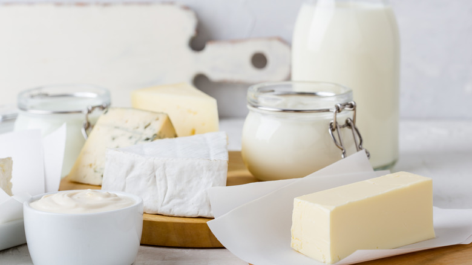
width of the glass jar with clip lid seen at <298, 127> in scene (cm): 9.8
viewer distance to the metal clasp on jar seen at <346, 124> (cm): 66.2
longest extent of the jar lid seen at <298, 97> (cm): 9.2
